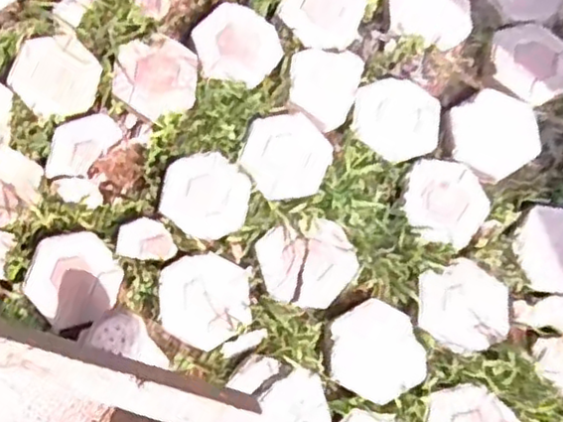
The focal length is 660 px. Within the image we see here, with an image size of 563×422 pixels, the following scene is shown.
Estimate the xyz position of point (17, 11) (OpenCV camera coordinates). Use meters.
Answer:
(-0.627, -0.481, 1.497)

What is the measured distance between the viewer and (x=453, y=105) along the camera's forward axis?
170.3cm

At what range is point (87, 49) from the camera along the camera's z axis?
151.4 centimetres

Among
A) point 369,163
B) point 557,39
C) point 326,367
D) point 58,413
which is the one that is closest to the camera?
point 58,413

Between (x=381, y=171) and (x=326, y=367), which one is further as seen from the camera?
(x=381, y=171)

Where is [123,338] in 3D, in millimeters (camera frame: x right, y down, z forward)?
(-302, 244, 1223)

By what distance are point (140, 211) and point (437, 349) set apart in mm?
702

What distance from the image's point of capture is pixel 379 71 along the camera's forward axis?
1674 millimetres

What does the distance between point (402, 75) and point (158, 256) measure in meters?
0.734

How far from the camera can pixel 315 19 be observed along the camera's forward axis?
5.453ft

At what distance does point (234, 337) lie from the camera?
1.418 meters

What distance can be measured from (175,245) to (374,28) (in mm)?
719

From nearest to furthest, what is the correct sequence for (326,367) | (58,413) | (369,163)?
(58,413)
(326,367)
(369,163)

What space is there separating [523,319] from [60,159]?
1070 millimetres

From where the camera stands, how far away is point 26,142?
1413mm

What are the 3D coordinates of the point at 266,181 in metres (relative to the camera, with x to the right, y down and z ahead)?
(-0.042, -0.067, 1.536)

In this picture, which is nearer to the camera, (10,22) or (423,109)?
(10,22)

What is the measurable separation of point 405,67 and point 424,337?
641 mm

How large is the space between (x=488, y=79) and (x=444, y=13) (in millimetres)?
191

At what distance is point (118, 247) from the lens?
1.411 metres

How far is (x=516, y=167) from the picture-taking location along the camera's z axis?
167.9 cm

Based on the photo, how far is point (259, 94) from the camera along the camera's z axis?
62.19 inches

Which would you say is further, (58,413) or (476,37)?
(476,37)
